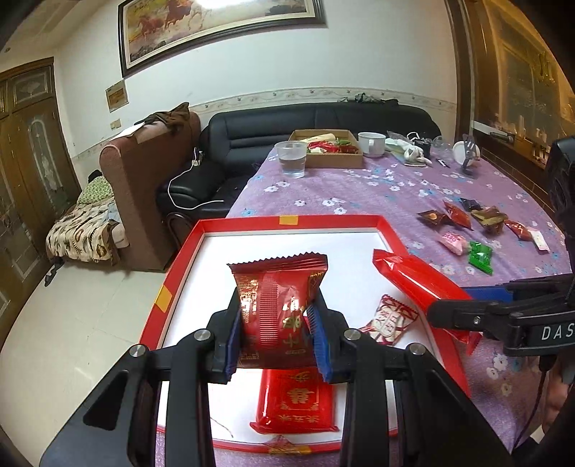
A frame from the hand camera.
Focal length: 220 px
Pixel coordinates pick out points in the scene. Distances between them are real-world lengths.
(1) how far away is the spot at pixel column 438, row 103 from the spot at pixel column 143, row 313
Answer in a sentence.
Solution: In the real scene, the spot at pixel column 143, row 313 and the spot at pixel column 438, row 103 are separated by 2.8 meters, point to point.
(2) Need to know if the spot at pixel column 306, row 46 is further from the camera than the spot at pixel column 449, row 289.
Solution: yes
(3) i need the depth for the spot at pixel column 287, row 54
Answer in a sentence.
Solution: The spot at pixel column 287, row 54 sits 1.3 meters from the camera.
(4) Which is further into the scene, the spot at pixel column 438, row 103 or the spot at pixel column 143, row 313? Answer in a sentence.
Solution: Of the spot at pixel column 438, row 103 and the spot at pixel column 143, row 313, the one sitting further away is the spot at pixel column 438, row 103.
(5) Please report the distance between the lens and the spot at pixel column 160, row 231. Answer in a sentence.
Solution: The estimated depth of the spot at pixel column 160, row 231 from the camera is 1.3 meters.
